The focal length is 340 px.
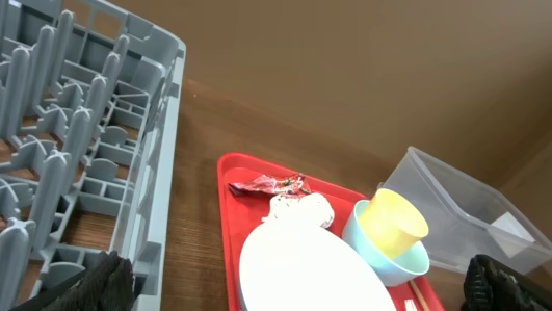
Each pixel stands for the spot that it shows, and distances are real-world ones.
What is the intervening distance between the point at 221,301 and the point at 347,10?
0.498 metres

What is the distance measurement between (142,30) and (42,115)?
6.02 inches

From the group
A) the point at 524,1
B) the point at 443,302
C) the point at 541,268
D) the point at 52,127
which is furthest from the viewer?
the point at 541,268

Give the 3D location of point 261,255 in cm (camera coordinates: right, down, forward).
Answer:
(-1.4, 9.8, 33.4)

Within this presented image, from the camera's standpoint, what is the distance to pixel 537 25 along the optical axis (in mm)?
648

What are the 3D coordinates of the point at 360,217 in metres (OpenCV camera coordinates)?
(0.104, 0.077, 0.408)

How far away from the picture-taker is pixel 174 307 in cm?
26.4

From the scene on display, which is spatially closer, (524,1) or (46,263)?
(46,263)

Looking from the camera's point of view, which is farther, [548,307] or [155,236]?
[155,236]

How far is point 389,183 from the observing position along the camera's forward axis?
619mm

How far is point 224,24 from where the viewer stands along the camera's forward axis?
1.820 feet

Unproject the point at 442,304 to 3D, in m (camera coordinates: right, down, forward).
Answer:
(0.232, 0.207, 0.452)

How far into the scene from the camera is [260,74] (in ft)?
2.030

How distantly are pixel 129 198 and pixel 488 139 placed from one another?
86.3 centimetres

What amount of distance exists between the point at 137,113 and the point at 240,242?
0.664 feet

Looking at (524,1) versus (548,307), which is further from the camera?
(524,1)

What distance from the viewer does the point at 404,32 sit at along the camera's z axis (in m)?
0.613

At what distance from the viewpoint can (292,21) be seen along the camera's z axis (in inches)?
22.36

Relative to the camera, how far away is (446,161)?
0.847 m

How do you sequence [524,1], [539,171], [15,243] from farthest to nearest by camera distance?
[539,171]
[524,1]
[15,243]

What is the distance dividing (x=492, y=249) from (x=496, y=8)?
1.470 feet

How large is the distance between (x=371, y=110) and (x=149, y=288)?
62.5 cm

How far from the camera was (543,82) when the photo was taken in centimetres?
74.3
